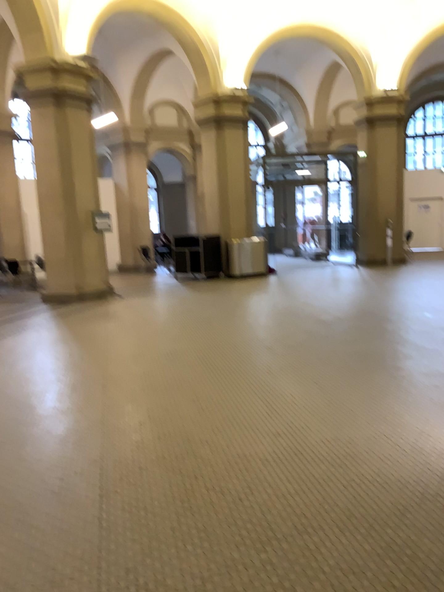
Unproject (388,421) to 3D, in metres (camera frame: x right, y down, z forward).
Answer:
(1.20, 0.92, 3.58)

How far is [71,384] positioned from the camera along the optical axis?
4711 mm

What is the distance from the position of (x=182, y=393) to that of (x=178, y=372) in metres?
0.57

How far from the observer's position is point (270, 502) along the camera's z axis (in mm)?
2639

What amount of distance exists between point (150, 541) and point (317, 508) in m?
0.86

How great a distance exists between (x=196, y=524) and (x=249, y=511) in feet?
0.94

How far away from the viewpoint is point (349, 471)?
9.53ft

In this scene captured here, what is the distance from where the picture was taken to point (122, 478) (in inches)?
117

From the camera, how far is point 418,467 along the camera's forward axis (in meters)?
2.92

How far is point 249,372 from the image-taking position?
15.9 feet

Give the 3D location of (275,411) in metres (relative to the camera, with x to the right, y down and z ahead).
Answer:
(0.41, 0.92, 3.87)

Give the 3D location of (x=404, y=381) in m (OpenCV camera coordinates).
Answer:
(1.60, 0.77, 4.35)

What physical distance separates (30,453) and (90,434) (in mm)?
423

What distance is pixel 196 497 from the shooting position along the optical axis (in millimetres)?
2719

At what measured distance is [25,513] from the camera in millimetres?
2654

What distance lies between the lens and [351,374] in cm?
460

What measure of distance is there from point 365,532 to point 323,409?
1.52 meters
